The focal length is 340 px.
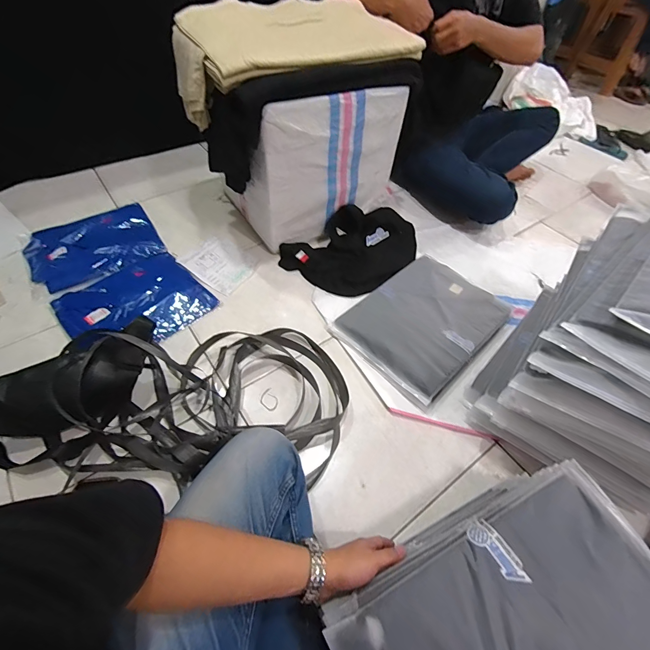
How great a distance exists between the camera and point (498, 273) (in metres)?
1.000

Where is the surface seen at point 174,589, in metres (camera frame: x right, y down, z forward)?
(-0.158, 0.277, 0.359)

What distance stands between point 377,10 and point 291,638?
4.226 feet

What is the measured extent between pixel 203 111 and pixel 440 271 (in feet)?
2.253

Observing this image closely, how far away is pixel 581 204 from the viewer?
1310 mm

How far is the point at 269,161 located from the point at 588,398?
0.745m

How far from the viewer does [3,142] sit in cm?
107.7

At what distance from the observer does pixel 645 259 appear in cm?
49.1

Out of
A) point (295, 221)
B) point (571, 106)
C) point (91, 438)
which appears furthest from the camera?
point (571, 106)

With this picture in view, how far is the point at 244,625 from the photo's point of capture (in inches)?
16.15

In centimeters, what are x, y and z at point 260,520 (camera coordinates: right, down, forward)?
(-8.8, 26.7, 46.7)

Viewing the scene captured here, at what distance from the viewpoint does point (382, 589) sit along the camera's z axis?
401 mm

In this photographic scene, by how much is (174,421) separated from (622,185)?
1.645 meters

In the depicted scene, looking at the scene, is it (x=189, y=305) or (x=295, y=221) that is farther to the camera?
(x=295, y=221)

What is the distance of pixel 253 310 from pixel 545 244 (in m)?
0.966

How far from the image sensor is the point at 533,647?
0.361 meters

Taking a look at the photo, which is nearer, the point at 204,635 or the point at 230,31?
the point at 204,635

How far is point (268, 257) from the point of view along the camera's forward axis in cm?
100.6

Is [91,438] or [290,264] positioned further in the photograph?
[290,264]

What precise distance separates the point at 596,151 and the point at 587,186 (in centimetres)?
49.4

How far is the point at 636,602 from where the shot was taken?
0.379 metres

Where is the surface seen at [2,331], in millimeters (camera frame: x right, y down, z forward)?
(-739, 15, 784)

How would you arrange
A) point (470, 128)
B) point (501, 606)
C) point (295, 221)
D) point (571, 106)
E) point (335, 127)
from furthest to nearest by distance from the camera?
point (571, 106), point (470, 128), point (295, 221), point (335, 127), point (501, 606)
